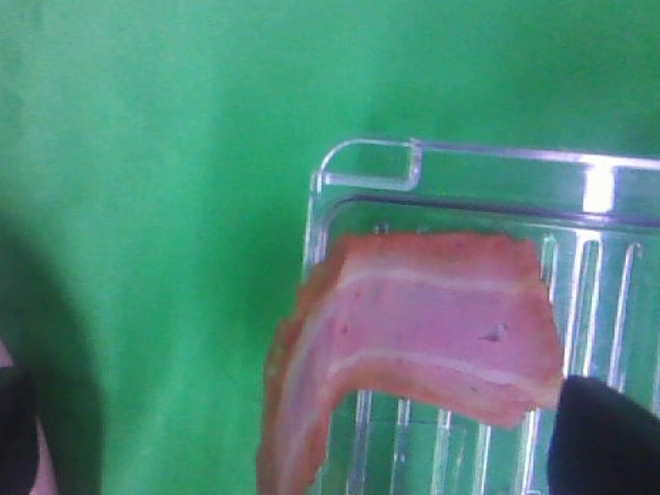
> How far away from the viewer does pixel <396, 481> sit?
20.3 centimetres
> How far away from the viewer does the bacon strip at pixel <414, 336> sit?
19.0 centimetres
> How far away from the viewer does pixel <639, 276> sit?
19.5 centimetres
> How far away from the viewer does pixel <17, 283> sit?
19.9 centimetres
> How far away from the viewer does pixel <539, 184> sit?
19.5 centimetres
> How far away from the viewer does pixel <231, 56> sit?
19.2 centimetres
